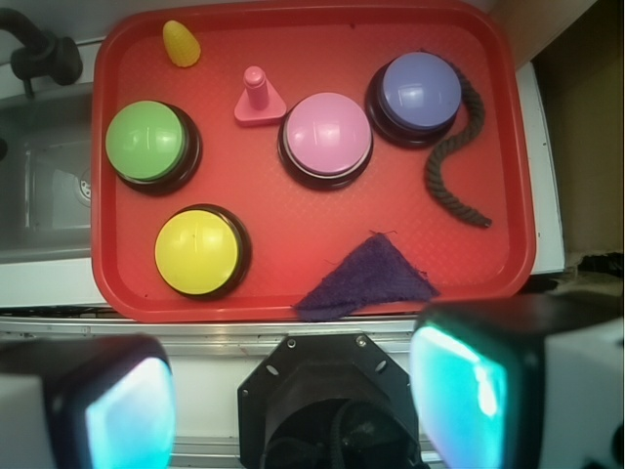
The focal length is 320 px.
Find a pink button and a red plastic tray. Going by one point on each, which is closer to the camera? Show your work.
Pink button: at (326, 129), depth ~ 26.8 cm
Red plastic tray: at (317, 46), depth ~ 30.8 cm
Comparison: 26.8 < 30.8
Closer: pink button
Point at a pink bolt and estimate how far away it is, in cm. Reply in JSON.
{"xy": [255, 80], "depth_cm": 24.9}
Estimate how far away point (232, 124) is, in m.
0.302
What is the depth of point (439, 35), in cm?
30.9
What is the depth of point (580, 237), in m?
0.287
